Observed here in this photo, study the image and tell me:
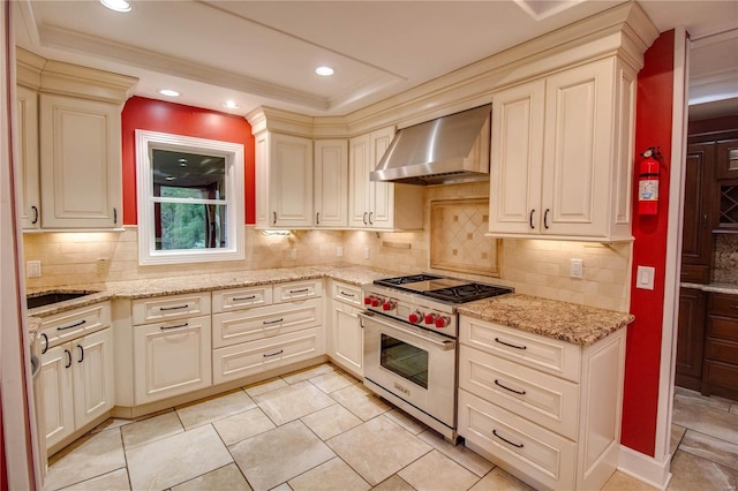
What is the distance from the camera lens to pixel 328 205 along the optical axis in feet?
12.9

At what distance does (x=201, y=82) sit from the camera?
9.09ft

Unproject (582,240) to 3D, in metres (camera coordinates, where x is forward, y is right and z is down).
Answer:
(2.08, 1.21, -0.03)

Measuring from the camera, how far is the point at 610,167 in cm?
198

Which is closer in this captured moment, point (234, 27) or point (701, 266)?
point (234, 27)

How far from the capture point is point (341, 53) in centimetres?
250

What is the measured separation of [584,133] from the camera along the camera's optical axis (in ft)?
6.81

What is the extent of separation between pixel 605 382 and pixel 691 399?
185 cm

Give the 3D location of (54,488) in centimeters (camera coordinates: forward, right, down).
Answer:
(202, -173, 134)

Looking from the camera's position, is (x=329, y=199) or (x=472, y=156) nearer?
(x=472, y=156)

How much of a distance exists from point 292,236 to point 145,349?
5.93 ft

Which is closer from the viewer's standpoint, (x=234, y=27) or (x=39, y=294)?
(x=234, y=27)

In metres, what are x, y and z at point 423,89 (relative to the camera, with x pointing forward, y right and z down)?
(2.95, 0.44, -1.26)

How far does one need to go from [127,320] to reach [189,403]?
33.6 inches

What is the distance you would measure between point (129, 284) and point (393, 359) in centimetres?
226

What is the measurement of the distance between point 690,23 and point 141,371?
4111 millimetres

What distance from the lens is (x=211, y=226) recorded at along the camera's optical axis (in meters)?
3.72

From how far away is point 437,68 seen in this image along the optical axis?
2668 mm

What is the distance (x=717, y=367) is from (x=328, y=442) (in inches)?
130

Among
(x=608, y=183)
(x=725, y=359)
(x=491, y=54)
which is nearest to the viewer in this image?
(x=608, y=183)

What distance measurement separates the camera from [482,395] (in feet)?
7.34

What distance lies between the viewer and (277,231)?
12.6ft

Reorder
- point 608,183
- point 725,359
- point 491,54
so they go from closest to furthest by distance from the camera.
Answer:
point 608,183, point 491,54, point 725,359
